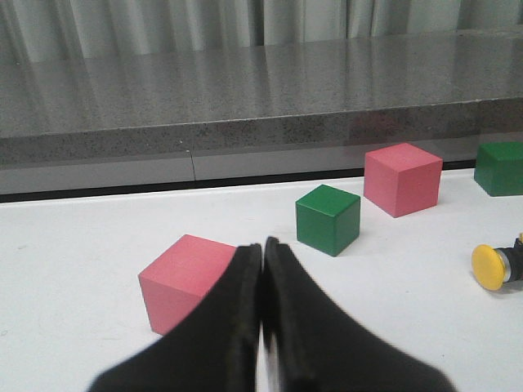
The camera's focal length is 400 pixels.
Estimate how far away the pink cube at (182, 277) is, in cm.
31.2
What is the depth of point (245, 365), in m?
0.069
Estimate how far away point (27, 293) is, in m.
0.393
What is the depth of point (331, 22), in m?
1.100
